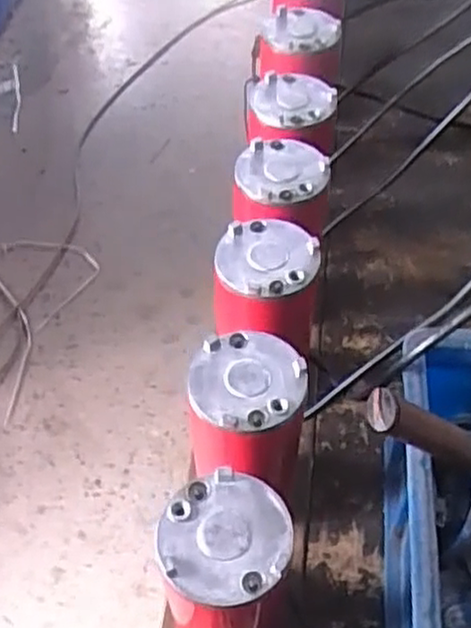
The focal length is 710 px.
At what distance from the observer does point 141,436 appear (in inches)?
61.64

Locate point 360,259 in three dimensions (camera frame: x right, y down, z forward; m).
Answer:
(0.132, -0.057, 0.749)

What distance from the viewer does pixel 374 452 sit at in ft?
1.968

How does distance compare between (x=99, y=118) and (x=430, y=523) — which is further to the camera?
(x=99, y=118)

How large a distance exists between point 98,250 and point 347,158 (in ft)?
3.937

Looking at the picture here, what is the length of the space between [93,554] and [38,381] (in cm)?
46.5

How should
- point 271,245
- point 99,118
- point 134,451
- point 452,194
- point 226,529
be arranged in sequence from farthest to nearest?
point 99,118 > point 134,451 > point 452,194 > point 271,245 > point 226,529

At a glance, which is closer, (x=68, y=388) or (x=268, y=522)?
(x=268, y=522)

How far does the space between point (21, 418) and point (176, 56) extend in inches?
57.83

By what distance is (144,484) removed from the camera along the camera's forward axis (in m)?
1.501

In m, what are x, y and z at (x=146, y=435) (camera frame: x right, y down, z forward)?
(-0.197, 0.270, 1.564)

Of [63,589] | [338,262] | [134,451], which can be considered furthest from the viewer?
[134,451]

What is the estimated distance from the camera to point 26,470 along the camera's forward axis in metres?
1.517

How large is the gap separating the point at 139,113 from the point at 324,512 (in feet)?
6.412

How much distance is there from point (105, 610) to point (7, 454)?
408 millimetres

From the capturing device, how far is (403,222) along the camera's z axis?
0.817 metres

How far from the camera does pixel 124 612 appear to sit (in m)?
1.335

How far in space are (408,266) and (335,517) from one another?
29.6 centimetres

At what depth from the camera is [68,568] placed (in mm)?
1395

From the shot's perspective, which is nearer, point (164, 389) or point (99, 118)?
point (164, 389)

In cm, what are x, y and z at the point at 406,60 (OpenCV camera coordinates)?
(19.3, -28.4, 80.4)

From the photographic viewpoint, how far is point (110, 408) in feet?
5.316

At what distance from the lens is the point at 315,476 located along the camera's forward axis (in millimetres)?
593
